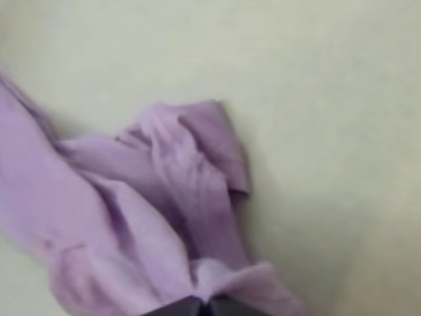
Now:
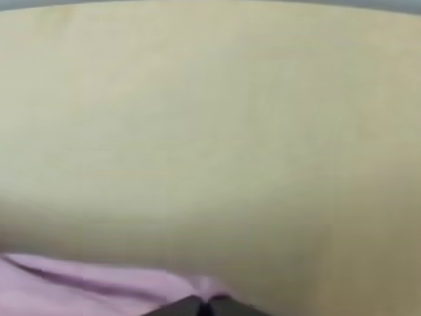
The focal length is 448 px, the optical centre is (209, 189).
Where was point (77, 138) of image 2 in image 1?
out of view
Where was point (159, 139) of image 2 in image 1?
out of view
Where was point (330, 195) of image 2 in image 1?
out of view
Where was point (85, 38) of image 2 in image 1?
out of view
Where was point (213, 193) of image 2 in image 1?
out of view
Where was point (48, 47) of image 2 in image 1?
out of view
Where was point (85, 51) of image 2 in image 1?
out of view
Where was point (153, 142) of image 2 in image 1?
out of view
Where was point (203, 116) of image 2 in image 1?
out of view
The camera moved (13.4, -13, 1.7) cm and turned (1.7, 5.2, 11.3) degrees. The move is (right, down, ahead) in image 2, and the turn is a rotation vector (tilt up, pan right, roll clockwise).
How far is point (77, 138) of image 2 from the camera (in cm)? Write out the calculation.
Match in image 1: out of view, so can't triangulate
Depth by eye ≈ 28.9 cm
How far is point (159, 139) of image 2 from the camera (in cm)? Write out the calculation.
Match in image 1: out of view, so can't triangulate
Depth by eye ≈ 26.3 cm
